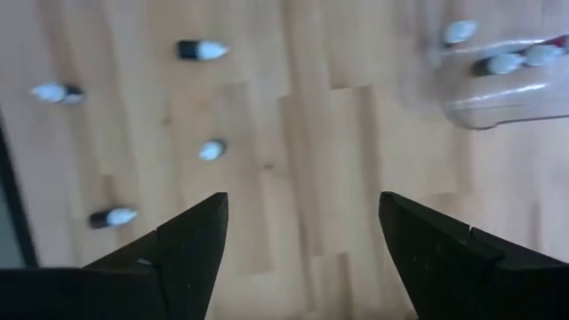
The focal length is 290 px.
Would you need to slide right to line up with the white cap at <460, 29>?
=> Yes
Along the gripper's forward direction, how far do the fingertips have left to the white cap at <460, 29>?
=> Roughly 18.5 centimeters ahead of the tips.
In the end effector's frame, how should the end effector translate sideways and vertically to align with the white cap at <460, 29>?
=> Shift 14.8 centimeters to the right and 7.3 centimeters up.
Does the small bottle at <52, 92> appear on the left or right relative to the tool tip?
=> Left, that's it.
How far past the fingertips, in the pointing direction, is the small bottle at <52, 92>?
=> I'd say 18.1 centimeters.
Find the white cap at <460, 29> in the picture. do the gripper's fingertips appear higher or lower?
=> In the picture, the gripper's fingertips appear lower than the white cap at <460, 29>.
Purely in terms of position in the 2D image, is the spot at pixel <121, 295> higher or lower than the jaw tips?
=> In the 2D image, the spot at pixel <121, 295> appears lower than the jaw tips.
